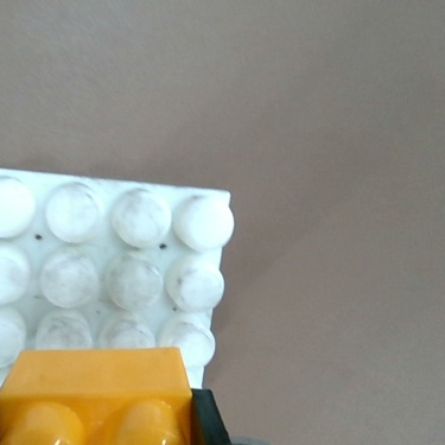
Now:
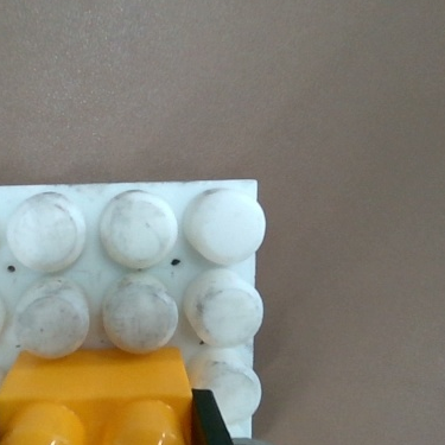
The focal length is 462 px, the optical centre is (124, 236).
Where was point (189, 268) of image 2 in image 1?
[173, 252]
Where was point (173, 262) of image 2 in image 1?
[161, 246]
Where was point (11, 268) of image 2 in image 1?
[38, 237]
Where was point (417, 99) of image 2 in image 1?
[351, 144]
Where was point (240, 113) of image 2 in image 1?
[224, 138]
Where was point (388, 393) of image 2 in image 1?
[304, 358]
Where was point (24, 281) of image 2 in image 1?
[49, 248]
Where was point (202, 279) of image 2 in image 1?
[182, 261]
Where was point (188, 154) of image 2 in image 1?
[182, 165]
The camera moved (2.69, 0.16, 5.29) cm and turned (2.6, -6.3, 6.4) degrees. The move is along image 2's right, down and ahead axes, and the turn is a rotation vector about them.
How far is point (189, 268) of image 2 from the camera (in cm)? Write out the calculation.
Match in image 1: (173, 252)
Lens distortion: small
With the camera's turn undone = (173, 252) rotated by (-2.6, 6.3, -6.4) degrees = (228, 265)
Parallax in x = 228 - 189 = 39 px
Pixels from centre = 228 - 124 = 104 px
Depth = (focal length * move right - pixels from centre * move ahead) / parallax = (462 * 2.69 - 104 * 5.29) / 39 = (1242.78 - 550.16) / 39 = 692.62 / 39 = 17.8 cm
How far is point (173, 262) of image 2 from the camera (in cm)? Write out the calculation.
Match in image 1: (161, 246)
Lens distortion: small
With the camera's turn undone = (161, 246) rotated by (-2.6, 6.3, -6.4) degrees = (215, 260)
Parallax in x = 215 - 173 = 42 px
Pixels from centre = 215 - 124 = 91 px
Depth = (focal length * move right - pixels from centre * move ahead) / parallax = (462 * 2.69 - 91 * 5.29) / 42 = (1242.78 - 481.39) / 42 = 761.39 / 42 = 18.1 cm
